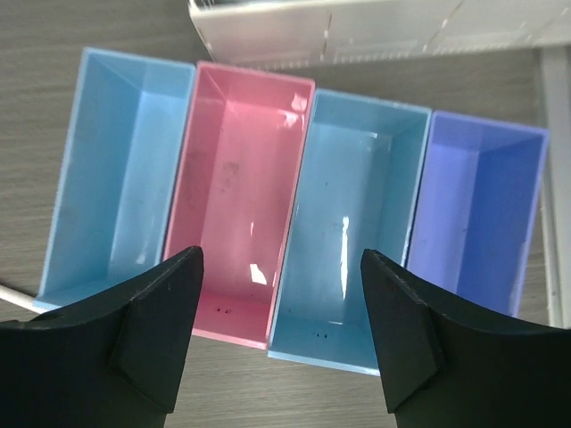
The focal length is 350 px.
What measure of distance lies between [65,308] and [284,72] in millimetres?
253

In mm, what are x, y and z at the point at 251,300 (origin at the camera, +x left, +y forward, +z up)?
(29, 287, -71)

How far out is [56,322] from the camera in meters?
0.068

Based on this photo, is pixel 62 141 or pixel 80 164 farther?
pixel 62 141

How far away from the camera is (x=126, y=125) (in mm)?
273

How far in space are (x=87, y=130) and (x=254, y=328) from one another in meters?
0.172

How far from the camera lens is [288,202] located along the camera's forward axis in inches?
11.24

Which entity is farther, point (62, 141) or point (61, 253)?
point (62, 141)

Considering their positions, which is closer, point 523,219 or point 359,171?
point 523,219

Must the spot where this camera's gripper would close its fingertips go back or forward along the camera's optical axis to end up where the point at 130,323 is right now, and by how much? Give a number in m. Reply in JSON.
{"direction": "back", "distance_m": 0.068}

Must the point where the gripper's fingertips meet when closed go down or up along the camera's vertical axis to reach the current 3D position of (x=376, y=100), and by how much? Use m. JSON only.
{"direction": "up", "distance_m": 0.090}

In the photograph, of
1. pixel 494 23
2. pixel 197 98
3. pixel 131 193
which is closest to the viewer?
pixel 197 98

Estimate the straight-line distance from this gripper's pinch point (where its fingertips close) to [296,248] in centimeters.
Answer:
13.8

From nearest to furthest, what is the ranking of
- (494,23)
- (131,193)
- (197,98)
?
(197,98) → (494,23) → (131,193)

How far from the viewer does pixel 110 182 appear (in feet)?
0.877

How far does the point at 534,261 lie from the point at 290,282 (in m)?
0.202

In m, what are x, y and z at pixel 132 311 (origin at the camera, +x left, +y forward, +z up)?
(0.037, 0.082, -0.023)

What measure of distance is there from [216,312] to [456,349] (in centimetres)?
20.5

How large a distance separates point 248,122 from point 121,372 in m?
0.236

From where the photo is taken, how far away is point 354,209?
0.287 m

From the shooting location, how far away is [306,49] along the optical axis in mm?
256

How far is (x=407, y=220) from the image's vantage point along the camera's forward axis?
22.1 cm

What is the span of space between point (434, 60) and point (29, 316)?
40.2 centimetres

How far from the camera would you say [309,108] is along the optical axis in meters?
0.231

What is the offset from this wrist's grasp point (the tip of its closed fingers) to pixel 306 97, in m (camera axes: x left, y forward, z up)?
(-0.017, 0.095, 0.099)

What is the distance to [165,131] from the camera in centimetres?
28.8

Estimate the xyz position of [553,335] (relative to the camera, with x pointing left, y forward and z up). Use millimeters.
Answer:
(-33, 42, -15)
